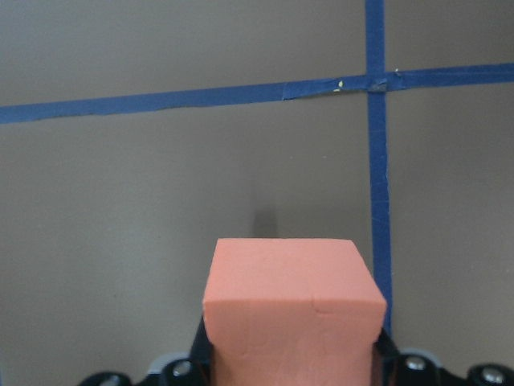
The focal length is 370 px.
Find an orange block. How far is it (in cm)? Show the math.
Pixel: (295, 305)
Endpoints: (204, 312), (384, 312)
Apparent size = 384 - 204 = 180 px
Real size ~ 5.9 cm
Depth = focal length * real size / apparent size = 370 * 5.9 / 180 = 12.1 cm
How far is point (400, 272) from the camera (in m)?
0.207
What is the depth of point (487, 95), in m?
0.196
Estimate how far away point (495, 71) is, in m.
0.195
